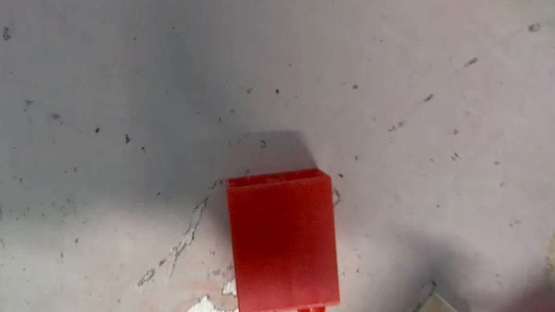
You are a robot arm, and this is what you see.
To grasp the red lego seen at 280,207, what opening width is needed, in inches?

Around 1.2 inches across.

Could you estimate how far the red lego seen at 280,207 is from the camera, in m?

I'd say 0.126 meters.

